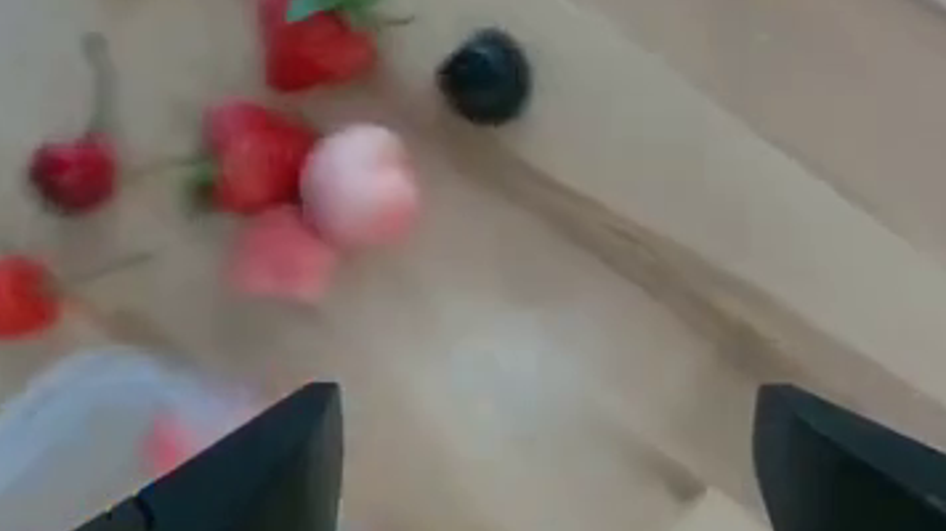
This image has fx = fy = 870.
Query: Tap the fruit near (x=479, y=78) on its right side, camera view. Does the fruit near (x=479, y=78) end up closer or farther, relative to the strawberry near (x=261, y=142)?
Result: Closer.
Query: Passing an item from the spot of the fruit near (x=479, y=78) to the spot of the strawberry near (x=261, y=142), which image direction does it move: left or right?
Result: Left.
